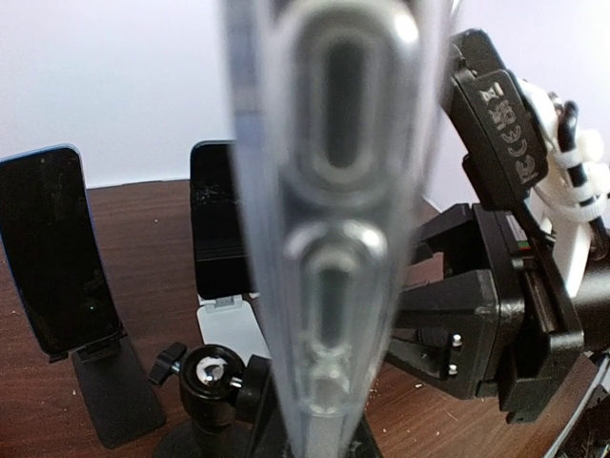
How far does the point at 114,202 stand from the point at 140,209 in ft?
0.179

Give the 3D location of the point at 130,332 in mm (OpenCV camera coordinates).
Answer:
(-196, 100, 296)

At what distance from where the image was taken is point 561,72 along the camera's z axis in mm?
444

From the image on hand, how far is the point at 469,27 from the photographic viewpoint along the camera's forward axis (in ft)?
1.987

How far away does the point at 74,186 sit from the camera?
0.171m

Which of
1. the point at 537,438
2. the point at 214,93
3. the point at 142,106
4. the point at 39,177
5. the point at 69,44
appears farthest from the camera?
the point at 214,93

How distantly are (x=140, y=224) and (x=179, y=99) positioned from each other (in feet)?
0.875

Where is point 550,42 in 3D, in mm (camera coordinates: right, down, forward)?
(483, -399, 443)

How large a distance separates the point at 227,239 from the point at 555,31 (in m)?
0.719

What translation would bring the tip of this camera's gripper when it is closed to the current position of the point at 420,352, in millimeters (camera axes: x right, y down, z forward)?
(44, -5, 31)

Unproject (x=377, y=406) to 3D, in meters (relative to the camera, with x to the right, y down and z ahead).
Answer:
(0.066, 0.170, 0.290)

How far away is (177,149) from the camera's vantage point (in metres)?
0.596

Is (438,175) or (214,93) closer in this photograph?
(214,93)

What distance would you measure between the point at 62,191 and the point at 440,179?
0.813 meters

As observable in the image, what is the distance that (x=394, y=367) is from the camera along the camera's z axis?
32.9 centimetres

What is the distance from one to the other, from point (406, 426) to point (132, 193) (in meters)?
0.520

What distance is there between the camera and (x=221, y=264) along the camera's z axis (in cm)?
27.9

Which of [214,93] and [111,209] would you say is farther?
[214,93]

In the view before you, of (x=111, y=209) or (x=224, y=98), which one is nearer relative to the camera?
(x=111, y=209)

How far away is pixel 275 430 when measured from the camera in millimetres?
67

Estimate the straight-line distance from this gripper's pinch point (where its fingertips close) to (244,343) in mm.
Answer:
238

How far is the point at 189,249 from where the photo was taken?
40.9cm

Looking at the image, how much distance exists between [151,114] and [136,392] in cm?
49.4

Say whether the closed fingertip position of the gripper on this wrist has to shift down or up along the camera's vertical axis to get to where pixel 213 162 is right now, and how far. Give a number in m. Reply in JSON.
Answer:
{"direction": "up", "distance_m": 0.111}

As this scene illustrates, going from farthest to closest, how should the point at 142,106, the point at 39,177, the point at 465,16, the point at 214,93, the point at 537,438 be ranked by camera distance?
the point at 465,16 > the point at 214,93 > the point at 142,106 > the point at 537,438 > the point at 39,177

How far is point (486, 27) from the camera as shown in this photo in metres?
0.565

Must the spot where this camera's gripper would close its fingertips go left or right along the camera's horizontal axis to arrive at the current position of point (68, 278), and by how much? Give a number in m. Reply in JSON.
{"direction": "left", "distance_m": 0.173}
